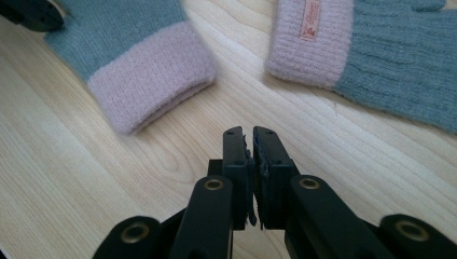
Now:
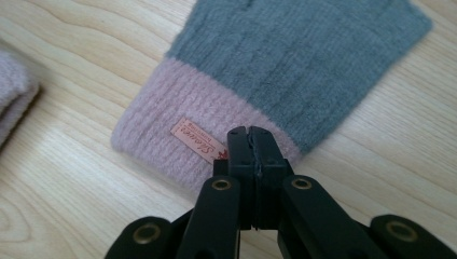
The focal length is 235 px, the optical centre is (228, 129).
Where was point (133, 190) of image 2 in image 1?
hidden
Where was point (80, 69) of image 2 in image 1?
[247, 59]
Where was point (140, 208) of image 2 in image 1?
hidden
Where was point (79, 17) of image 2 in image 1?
[250, 20]
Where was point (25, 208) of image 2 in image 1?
[191, 158]
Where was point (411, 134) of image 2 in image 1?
out of view
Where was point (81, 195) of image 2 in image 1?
hidden
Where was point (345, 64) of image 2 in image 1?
out of view
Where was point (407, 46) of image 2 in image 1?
out of view
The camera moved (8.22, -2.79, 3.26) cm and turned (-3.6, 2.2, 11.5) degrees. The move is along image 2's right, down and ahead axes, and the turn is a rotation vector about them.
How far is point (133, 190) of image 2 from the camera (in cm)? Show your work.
Match in image 1: hidden, so can't triangulate
Depth ≈ 12.4 cm
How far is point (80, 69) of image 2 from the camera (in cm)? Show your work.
Match in image 1: (247, 59)
Lens distortion: small
Without the rotation = (247, 59) rotated by (3.6, -2.2, -11.5) degrees = (222, 41)
Disparity in x = 222 - 80 = 142 px
Pixels from centre = 222 - 228 = -6 px
Depth = (focal length * move right - pixels from centre * move ahead) / disparity = (235 * 8.22 - (-6) * 3.26) / 142 = (1931.7 - (-19.56)) / 142 = 1951.26 / 142 = 13.7 cm
